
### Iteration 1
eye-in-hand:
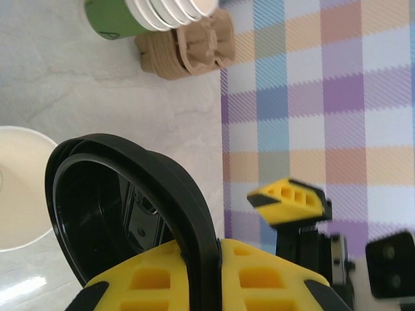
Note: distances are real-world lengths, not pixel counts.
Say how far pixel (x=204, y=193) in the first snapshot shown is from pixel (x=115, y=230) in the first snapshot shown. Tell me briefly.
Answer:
47.3 cm
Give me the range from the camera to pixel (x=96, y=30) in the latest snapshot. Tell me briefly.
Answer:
Roughly 34.7 cm from the viewpoint.

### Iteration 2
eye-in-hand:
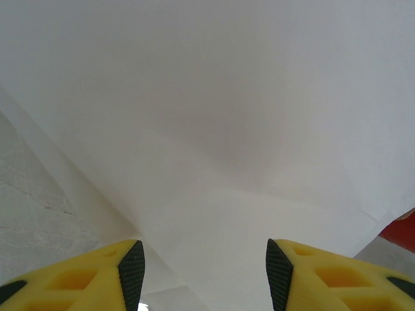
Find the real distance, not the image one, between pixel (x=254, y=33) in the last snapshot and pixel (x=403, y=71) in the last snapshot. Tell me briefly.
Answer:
Just about 9.7 cm.
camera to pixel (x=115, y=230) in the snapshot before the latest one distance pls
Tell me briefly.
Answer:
About 14.8 cm.
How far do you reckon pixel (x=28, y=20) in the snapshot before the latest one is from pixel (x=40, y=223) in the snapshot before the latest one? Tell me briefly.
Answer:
Roughly 23.7 cm in a straight line.
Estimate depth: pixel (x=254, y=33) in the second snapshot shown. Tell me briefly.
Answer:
Somewhere near 10.3 cm.
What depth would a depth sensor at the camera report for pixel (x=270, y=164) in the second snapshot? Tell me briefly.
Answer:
It's about 12.5 cm away.
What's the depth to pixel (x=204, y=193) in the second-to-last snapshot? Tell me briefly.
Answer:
Pixel (x=204, y=193) in the second-to-last snapshot sits about 61.7 cm away.
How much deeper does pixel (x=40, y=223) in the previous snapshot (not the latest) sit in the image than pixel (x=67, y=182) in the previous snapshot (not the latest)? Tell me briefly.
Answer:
Roughly 8.5 cm.
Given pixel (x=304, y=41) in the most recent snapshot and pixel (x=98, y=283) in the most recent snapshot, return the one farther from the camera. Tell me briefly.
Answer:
Pixel (x=304, y=41) in the most recent snapshot, by depth.
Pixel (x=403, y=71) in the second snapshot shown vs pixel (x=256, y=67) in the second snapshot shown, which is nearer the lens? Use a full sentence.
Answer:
Pixel (x=256, y=67) in the second snapshot shown is nearer the lens.
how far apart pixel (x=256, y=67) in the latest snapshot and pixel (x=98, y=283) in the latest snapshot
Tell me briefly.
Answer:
Roughly 9.6 cm in a straight line.
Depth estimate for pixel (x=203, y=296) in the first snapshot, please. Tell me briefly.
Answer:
Maybe 7.8 cm.
